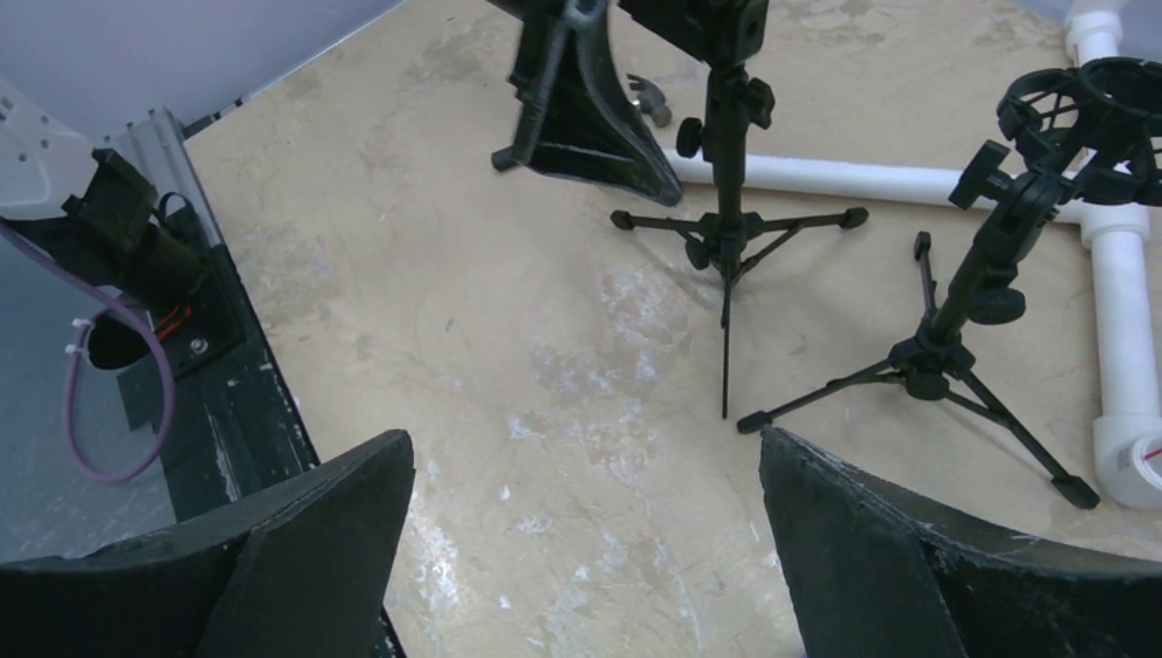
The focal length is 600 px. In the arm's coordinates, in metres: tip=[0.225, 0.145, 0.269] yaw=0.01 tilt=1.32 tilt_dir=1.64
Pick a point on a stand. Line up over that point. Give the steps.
Stand: pixel (1099, 89)
Where the gripper would land: (672, 573)
Error right in the image: about 0.215 m
Error up in the image: about 0.172 m
Image right, in the arm's axes = (cos(yaw), sin(yaw)) = (cos(0.01), sin(0.01)) = (1.000, 0.010)
Image up, in the arm's axes = (-sin(yaw), cos(yaw)) = (-0.010, 1.000)
Move = error right * image right + error up * image up = 0.215 * (1.000, 0.010) + 0.172 * (-0.010, 1.000) = (0.213, 0.174) m
Goal = tip + move = (0.225, 0.145) + (0.213, 0.174) = (0.438, 0.319) m
Length of the move = sqrt(0.213^2 + 0.174^2) = 0.275 m
Lined up already (within 0.02 m)? 0.275 >= 0.02, so no
